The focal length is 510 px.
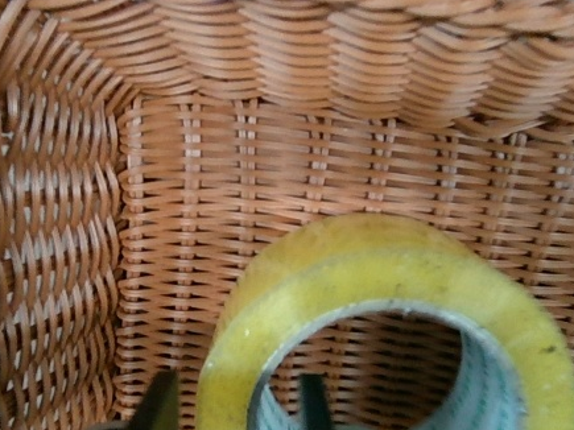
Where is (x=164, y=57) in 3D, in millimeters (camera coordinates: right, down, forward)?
(-38, -49, 157)

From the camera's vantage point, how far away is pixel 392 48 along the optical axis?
14.1 cm

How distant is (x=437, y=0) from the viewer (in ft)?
0.400

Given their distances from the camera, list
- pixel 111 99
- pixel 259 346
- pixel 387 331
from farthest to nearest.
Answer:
pixel 387 331 > pixel 111 99 > pixel 259 346

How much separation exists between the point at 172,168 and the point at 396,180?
0.266ft

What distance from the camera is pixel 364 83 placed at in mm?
160

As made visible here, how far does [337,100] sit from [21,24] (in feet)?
0.315

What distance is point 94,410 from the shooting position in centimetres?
19.8

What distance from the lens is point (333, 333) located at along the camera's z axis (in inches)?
7.73

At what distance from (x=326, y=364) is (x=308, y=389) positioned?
54 mm

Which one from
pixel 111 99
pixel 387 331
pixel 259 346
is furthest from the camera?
pixel 387 331

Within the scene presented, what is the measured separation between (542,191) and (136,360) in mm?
166

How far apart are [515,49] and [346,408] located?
143 mm

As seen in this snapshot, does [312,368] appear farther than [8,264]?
Yes

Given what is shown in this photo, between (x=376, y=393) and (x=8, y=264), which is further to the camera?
(x=376, y=393)

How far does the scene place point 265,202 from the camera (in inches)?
7.35

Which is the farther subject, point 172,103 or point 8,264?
point 172,103

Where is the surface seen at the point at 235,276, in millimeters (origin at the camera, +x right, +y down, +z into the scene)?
(-20, 23, 192)

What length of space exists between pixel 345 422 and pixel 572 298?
0.099 metres

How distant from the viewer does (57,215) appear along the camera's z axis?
16.7 centimetres

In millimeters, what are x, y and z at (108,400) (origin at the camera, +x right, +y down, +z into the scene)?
(-72, 75, 201)

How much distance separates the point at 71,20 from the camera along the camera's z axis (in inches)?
5.45

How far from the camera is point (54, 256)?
0.546 ft
